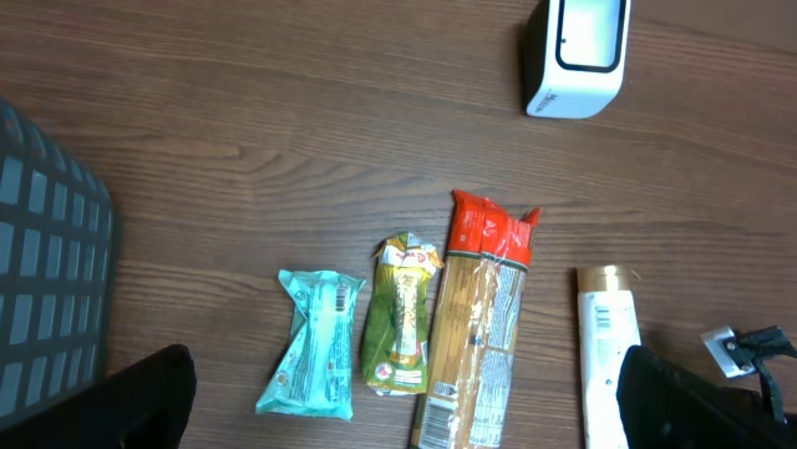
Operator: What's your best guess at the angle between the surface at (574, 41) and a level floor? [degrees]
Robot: 19 deg.
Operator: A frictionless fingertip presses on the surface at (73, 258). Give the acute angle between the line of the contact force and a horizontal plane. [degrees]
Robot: 7 deg.
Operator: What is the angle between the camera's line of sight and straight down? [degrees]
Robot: 14 deg.
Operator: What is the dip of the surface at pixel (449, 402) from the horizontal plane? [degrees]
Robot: 25 deg.
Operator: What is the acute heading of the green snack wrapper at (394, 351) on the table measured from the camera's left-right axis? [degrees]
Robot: 82 deg.
